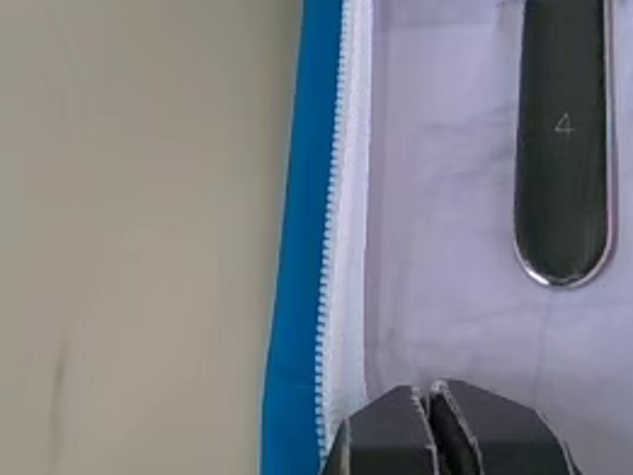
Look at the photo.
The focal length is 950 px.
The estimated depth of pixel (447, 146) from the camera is 11.5 cm.
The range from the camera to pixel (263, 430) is 10.4 cm.
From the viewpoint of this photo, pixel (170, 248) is 11.8 cm away.
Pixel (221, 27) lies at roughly 12.9 cm from the camera.
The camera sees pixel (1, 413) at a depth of 11.2 cm.
